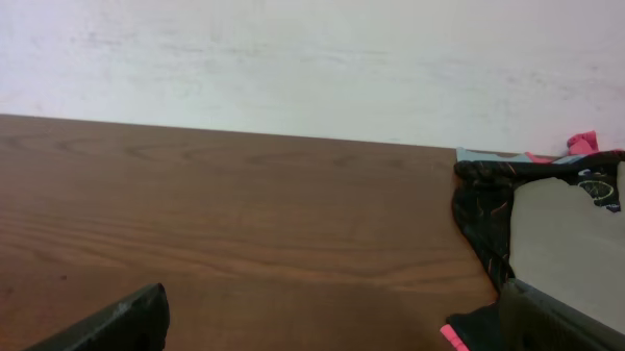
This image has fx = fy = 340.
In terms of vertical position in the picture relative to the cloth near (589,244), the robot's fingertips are further down.
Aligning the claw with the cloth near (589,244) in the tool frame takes 271 millimeters to the right and 131 millimeters down.
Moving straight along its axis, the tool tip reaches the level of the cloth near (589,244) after 226 millimeters.
